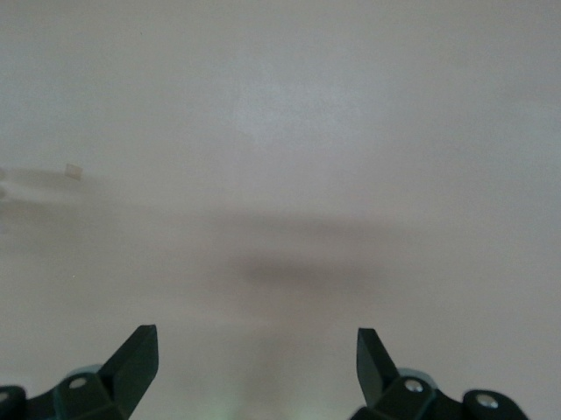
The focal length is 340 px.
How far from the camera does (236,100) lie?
22.02 inches

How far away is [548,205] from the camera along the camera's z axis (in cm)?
56.9

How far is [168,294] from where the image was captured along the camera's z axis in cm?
62.6

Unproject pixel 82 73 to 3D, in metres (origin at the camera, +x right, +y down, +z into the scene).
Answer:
(-0.335, -0.231, 0.562)

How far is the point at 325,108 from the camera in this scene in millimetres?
556

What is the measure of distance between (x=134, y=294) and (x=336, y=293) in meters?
0.373

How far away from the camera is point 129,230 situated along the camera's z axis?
0.607 m

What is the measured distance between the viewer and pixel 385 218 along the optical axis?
58.4 cm

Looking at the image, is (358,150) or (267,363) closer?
(358,150)

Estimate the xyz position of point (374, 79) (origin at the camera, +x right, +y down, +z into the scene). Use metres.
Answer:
(0.148, -0.214, 0.545)

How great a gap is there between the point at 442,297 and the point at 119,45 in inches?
27.67

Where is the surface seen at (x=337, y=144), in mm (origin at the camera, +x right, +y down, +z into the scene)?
(90, -111, 565)

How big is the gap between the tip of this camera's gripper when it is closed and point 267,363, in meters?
0.532

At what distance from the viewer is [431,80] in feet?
1.775

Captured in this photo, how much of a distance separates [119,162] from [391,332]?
1.882ft

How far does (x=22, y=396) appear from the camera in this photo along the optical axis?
0.132 m

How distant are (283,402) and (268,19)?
0.690 meters

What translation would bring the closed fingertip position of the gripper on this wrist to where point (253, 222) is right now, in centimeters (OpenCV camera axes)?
(-4.0, -4.0, 43.1)

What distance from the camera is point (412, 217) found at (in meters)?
0.582

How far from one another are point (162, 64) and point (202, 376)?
574 millimetres

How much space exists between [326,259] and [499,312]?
12.91 inches

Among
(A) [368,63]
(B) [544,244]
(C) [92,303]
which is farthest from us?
(C) [92,303]

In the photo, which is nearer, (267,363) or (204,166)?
(204,166)

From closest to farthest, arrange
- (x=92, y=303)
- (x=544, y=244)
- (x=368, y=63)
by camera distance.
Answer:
(x=368, y=63)
(x=544, y=244)
(x=92, y=303)

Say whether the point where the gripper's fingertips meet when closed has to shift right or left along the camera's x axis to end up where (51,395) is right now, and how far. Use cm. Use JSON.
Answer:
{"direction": "left", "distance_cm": 6.2}

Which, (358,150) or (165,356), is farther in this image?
(165,356)

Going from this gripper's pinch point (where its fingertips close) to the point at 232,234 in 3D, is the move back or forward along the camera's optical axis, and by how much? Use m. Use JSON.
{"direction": "forward", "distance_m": 0.436}
